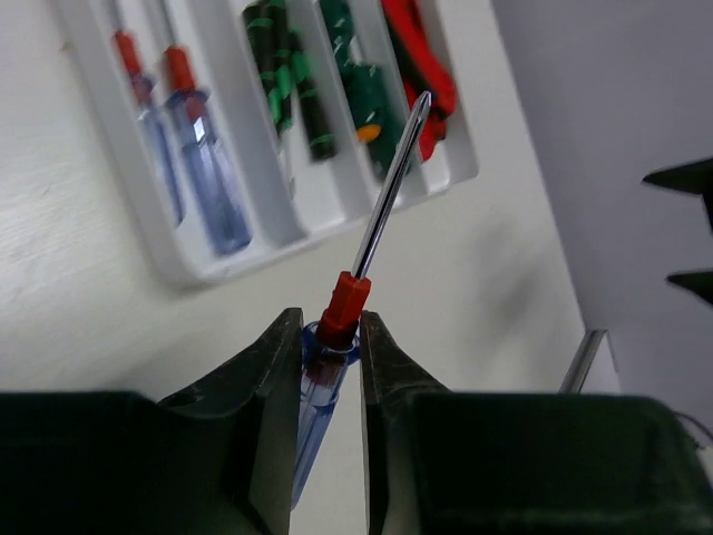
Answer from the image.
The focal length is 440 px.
How far is the spot at <363, 84> from me, looking through this camera? Give it in mm. 342 mm
I'd like the distance from the camera to the spot at <128, 368>. Give it in mm. 228 mm
How far is the spot at <149, 134> to the spot at <363, 84>? Give it in mm. 172 mm
Estimate depth: the spot at <634, 46>. Give it in mm. 597 mm
Between the spot at <62, 22> and the spot at <531, 260>, how far is it? Give it in mm. 580 mm
If I drew a straight line from the spot at <634, 46> to the spot at <128, 368>, how long would it be? Give it in mm. 726 mm
Range to the spot at <149, 134>? Give it in mm. 245 mm
